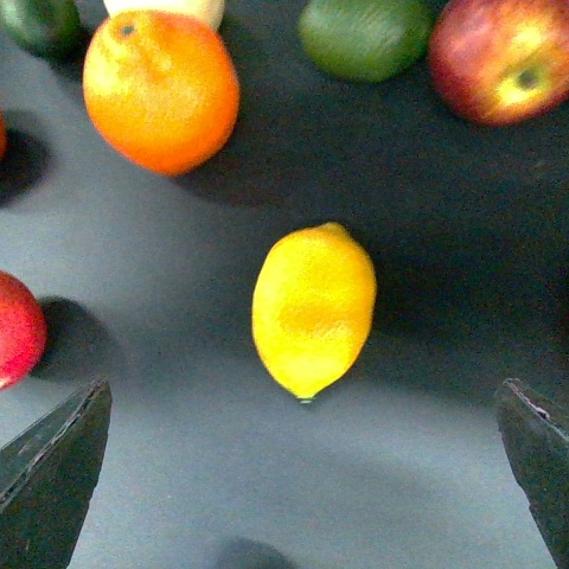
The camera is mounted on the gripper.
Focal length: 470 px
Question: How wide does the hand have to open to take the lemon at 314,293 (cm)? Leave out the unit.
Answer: 6.4

